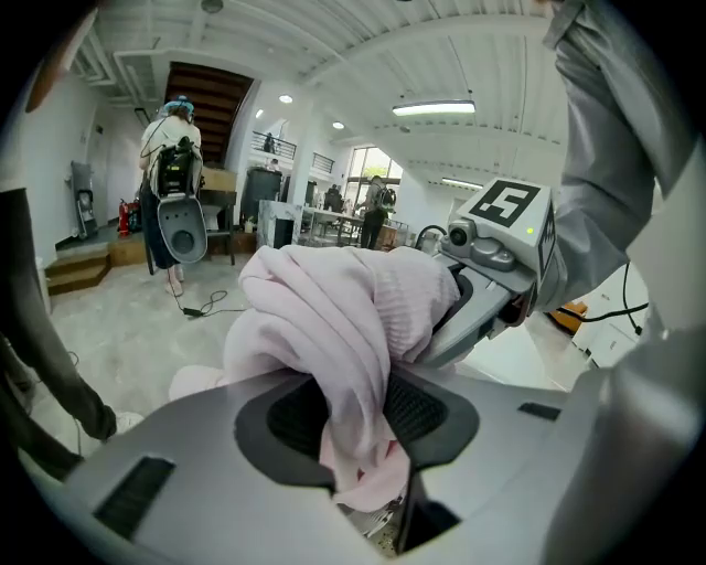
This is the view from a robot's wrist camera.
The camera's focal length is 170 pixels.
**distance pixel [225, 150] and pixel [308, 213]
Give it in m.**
2.32

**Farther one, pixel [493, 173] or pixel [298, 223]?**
pixel [493, 173]

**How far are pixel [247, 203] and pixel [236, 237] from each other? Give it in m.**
0.62

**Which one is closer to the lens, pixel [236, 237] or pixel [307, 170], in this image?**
pixel [236, 237]

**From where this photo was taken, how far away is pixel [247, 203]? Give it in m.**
2.20

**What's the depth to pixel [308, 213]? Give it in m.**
2.69

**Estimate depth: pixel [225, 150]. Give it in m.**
2.31

